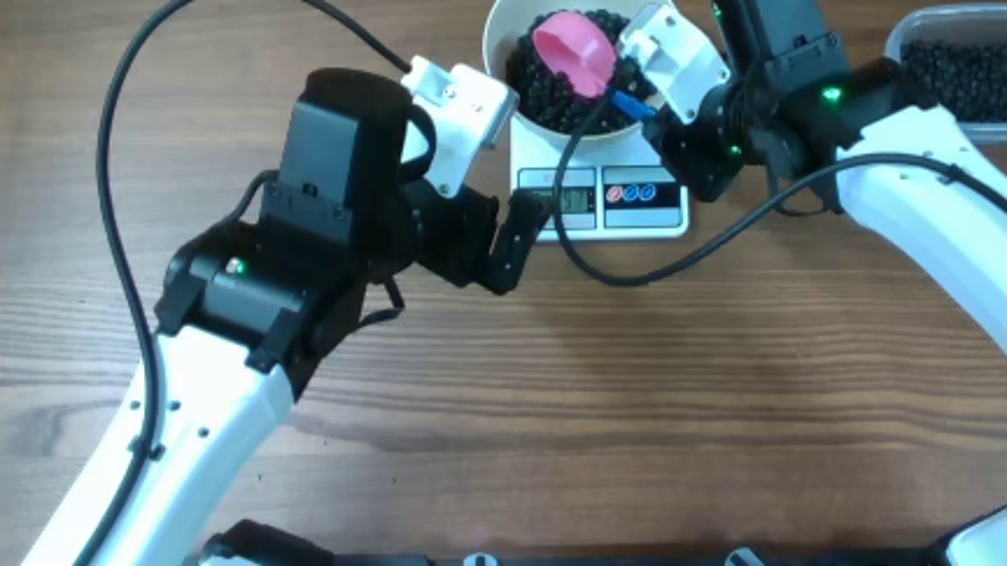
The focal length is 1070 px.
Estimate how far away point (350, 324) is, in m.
0.555
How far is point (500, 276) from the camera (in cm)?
68.1
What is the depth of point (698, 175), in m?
0.752
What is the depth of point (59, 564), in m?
0.434
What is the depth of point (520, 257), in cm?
66.9
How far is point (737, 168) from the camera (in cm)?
76.8
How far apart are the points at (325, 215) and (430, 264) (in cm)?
13.9
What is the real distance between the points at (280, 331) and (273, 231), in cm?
8.0
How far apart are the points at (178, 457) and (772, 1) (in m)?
0.408
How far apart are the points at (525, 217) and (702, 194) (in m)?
0.150
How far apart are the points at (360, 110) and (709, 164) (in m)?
0.302
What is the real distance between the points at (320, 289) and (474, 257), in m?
0.161
